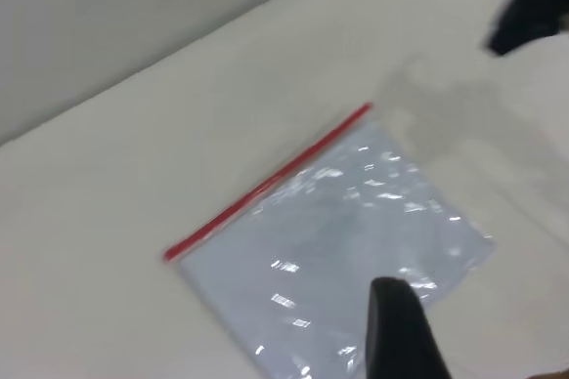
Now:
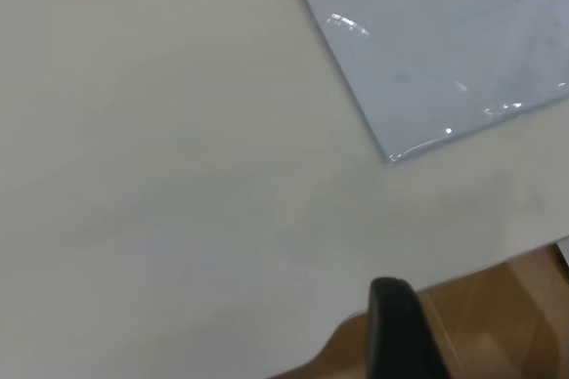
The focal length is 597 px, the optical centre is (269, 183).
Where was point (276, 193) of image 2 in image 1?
out of view
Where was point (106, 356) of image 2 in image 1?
out of view
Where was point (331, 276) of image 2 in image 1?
out of view
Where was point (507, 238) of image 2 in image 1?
out of view
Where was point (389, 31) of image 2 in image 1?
[267, 286]
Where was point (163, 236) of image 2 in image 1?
out of view
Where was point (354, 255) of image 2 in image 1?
out of view
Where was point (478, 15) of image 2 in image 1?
[335, 252]
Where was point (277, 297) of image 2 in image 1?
out of view
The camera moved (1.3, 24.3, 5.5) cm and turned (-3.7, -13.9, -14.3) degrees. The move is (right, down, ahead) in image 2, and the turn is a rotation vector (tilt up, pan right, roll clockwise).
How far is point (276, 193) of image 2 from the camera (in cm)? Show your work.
In image 1: out of view, so can't triangulate
Depth by eye ~ 55.6 cm
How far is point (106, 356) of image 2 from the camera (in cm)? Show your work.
In image 1: out of view, so can't triangulate
Depth by eye ~ 50.7 cm
